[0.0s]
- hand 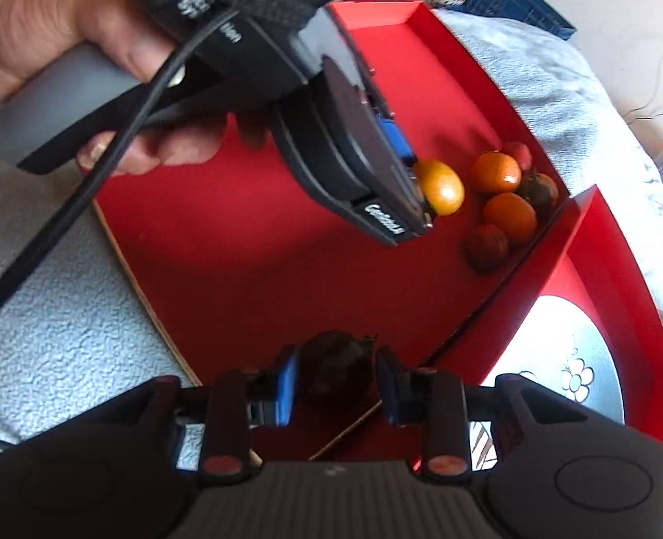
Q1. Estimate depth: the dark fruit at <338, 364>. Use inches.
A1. About 5.7 inches.

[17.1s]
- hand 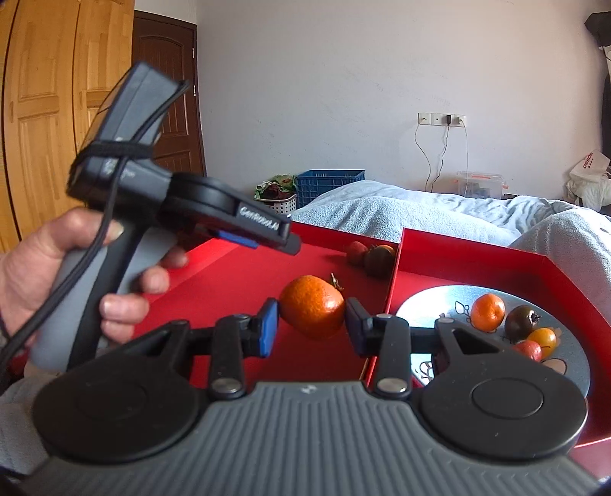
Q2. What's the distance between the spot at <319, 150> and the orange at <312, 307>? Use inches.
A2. About 83.4 inches.

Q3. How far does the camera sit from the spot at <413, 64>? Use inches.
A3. About 65.3 inches.

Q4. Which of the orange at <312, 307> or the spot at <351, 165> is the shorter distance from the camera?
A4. The orange at <312, 307>.

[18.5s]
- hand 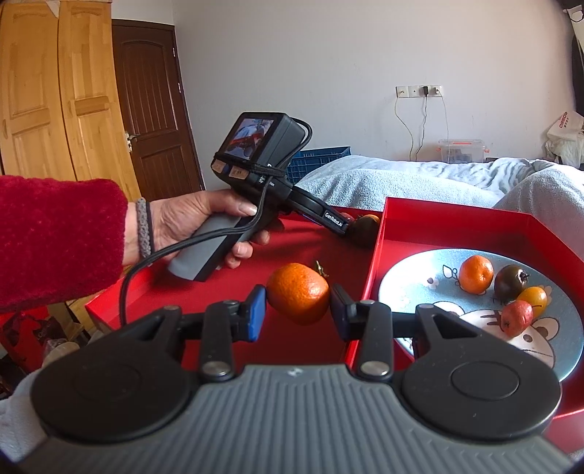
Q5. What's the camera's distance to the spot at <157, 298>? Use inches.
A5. About 10.9 inches.

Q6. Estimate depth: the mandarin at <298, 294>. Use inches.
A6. About 5.0 inches.

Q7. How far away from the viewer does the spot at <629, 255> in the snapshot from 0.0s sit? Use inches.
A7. About 11.0 inches.

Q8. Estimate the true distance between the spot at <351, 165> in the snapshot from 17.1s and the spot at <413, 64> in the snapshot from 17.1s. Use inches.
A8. About 35.7 inches.

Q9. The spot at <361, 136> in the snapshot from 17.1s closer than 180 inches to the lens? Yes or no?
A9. Yes.

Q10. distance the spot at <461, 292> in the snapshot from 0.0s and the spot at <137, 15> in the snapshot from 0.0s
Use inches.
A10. About 9.1 inches.

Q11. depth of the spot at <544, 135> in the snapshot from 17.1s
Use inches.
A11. About 56.4 inches.

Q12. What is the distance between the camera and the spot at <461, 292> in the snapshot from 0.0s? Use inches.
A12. About 9.6 inches.

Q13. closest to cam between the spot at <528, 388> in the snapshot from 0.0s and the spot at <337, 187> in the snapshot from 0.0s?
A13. The spot at <528, 388> in the snapshot from 0.0s.

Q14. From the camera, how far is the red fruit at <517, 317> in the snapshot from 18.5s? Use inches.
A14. About 6.3 inches.

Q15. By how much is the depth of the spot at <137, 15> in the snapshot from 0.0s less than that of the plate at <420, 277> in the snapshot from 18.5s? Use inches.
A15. 7.2 inches.

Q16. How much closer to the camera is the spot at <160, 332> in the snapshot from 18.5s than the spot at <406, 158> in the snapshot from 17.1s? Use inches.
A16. 72.4 inches.

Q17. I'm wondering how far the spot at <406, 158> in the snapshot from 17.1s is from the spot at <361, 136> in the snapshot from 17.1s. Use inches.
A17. About 14.7 inches.

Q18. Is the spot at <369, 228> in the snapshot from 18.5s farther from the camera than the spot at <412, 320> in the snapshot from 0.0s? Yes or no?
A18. Yes.

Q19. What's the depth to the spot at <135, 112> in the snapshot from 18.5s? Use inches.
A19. About 71.6 inches.

